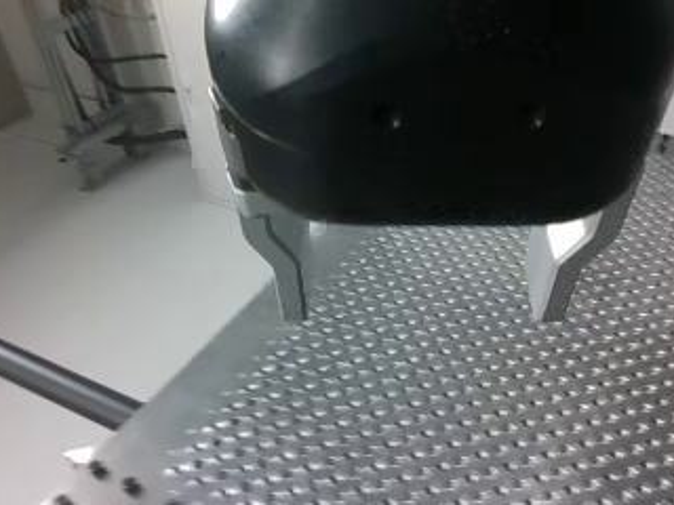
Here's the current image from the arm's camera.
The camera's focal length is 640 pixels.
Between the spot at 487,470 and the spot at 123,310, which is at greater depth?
spot at 123,310
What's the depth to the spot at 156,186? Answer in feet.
7.2
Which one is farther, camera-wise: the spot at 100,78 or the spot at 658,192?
spot at 100,78
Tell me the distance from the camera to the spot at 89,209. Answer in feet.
6.9
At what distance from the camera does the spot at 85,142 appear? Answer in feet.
6.9
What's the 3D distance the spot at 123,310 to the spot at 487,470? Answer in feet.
4.7
